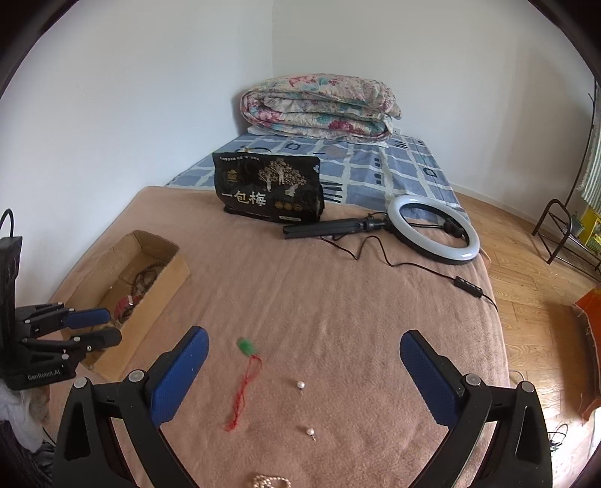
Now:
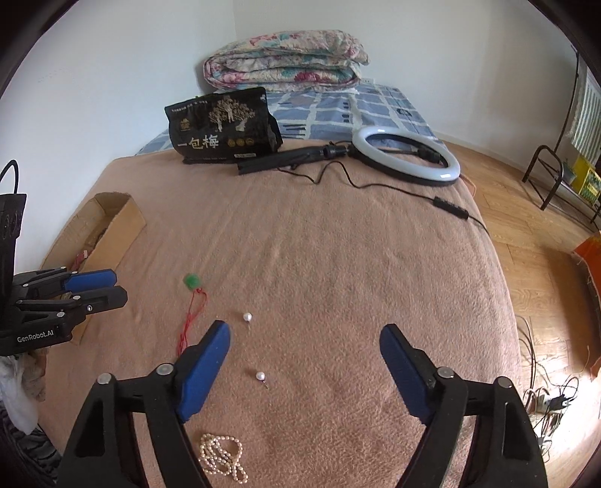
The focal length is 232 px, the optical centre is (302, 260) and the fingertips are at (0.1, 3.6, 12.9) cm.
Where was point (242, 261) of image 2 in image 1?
[293, 332]
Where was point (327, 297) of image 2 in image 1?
[366, 370]
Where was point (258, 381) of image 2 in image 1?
[308, 435]
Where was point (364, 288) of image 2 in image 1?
[394, 363]
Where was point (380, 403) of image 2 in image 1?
[399, 451]
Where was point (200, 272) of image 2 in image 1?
[253, 338]
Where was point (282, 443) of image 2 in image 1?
[323, 481]
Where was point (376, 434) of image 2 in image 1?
[394, 473]
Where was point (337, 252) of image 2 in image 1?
[374, 332]
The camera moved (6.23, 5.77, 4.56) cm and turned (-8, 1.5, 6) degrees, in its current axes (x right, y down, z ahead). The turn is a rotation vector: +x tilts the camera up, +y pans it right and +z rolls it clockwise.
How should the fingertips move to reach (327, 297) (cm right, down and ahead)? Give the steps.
In image 1: (366, 370)
Lens distortion: too large to triangulate
Depth ≈ 24.8 cm
Right of the camera = (x − centre x) × depth ÷ focal length = (327 − 302) × 24.8 ÷ 232 = 2.7 cm
Down from the camera = (y − centre y) × depth ÷ focal length = (297 − 260) × 24.8 ÷ 232 = 4.0 cm
From the fingertips = (right, down, depth) − fingertips = (2.7, 4.0, 24.8) − (0.1, 3.6, 12.9) = (2.6, 0.4, 11.9) cm
Between the fingers? no
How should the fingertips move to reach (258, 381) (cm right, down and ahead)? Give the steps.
In image 1: (308, 435)
Lens distortion: too large to triangulate
Depth ≈ 19.8 cm
Right of the camera ≈ -4.2 cm
Down from the camera ≈ 11.5 cm
From the fingertips = (right, down, depth) − fingertips = (-4.2, 11.5, 19.8) − (0.1, 3.6, 12.9) = (-4.3, 7.9, 6.9) cm
Between the fingers? no
